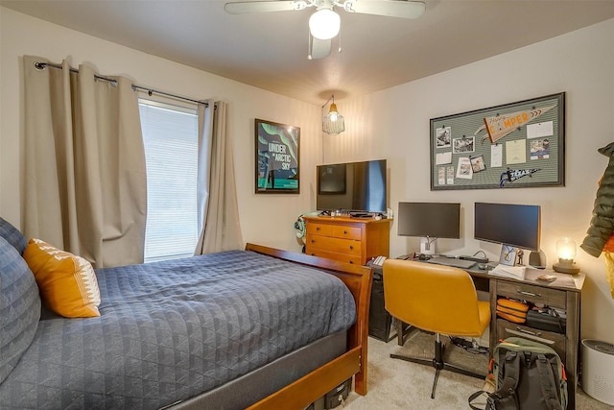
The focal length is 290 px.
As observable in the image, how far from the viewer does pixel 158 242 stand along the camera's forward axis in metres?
2.63

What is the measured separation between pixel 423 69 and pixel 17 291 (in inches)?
124

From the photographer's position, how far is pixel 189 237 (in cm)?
281

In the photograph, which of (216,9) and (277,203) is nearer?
(216,9)

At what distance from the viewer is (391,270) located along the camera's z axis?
6.52 feet

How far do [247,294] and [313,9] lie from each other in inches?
71.0

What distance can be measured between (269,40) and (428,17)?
3.77ft

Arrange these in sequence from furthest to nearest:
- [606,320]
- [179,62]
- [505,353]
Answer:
[179,62] > [606,320] > [505,353]

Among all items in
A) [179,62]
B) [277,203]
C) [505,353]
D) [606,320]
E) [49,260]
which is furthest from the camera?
[277,203]

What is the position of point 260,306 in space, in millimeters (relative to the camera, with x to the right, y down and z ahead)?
(-236, 516, 1479)

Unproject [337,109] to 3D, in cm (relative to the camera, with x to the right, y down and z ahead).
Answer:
(36, -112, 345)

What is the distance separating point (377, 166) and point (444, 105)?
0.86 meters

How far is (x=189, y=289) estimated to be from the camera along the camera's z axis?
1654 millimetres

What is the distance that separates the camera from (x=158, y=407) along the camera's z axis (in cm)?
110

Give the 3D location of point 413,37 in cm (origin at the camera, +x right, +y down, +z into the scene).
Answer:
(81, -127, 221)

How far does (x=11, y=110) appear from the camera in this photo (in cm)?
194

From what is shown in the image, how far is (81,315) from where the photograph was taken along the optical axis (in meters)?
1.20

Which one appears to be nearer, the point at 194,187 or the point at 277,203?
the point at 194,187

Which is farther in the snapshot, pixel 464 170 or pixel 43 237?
pixel 464 170

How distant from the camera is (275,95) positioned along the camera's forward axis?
3410 millimetres

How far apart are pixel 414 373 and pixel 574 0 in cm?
265

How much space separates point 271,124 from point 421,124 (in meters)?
1.62

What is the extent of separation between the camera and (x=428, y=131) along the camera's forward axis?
2.93 m
